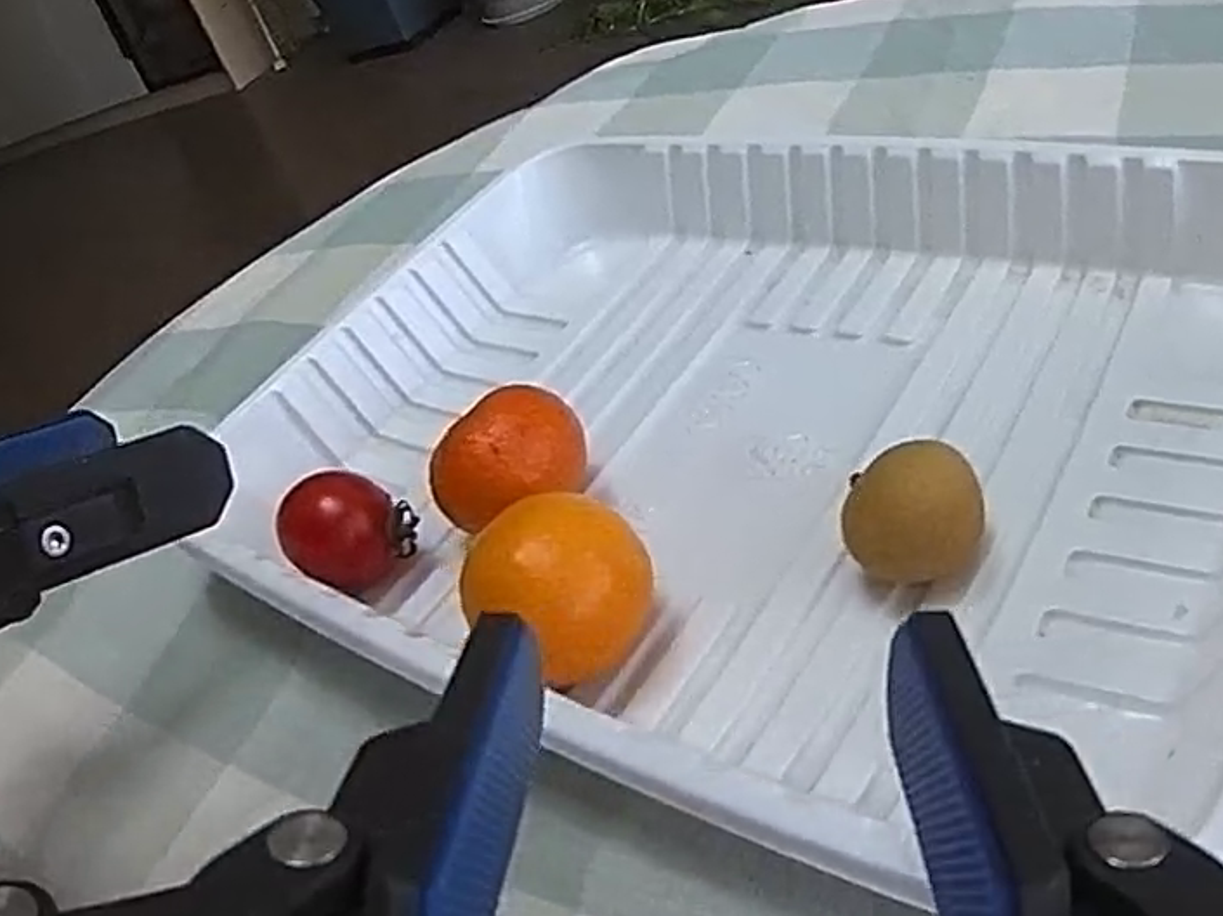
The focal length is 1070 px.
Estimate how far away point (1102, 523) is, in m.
0.208
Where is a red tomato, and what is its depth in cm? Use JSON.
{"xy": [344, 533], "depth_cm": 24.4}
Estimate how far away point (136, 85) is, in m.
3.130
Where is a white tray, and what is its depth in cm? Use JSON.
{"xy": [1135, 337], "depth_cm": 24.7}
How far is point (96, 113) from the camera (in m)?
3.317
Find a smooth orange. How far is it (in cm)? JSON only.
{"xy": [555, 557], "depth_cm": 20.0}
